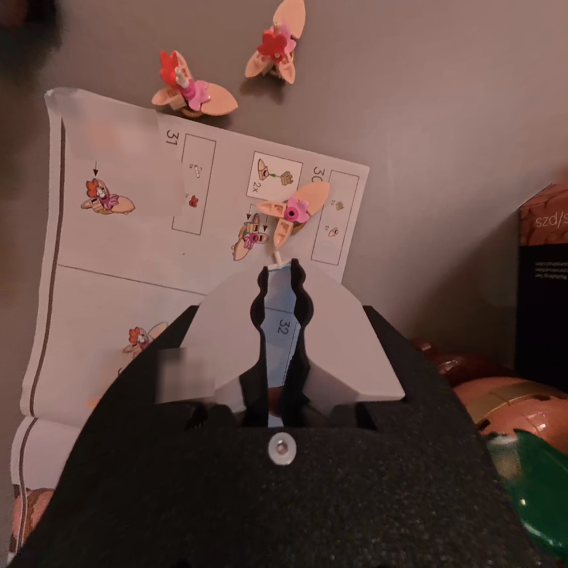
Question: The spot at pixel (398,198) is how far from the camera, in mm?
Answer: About 147 mm from the camera.

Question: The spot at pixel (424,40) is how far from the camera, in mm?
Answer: About 138 mm from the camera.

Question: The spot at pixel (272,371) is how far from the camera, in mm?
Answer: About 154 mm from the camera.

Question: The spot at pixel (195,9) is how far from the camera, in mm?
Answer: About 133 mm from the camera.

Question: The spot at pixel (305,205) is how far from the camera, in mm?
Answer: About 132 mm from the camera.

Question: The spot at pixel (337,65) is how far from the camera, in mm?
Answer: About 138 mm from the camera.

